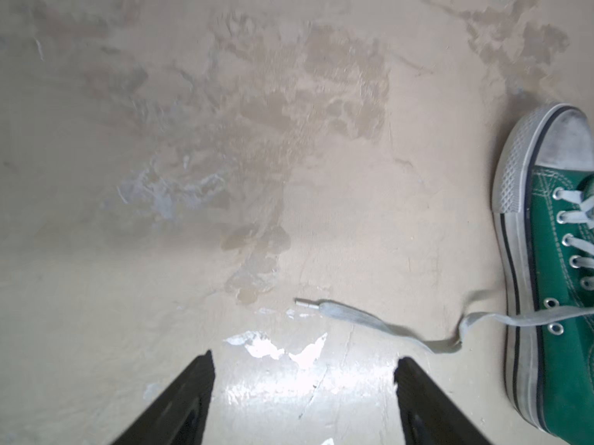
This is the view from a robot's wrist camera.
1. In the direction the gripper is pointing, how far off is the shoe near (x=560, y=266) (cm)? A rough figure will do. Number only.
10
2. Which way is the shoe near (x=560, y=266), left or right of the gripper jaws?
right
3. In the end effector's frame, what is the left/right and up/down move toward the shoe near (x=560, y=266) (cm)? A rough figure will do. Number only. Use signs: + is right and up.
(20, -3)
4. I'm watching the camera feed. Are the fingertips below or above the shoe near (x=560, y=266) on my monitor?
below
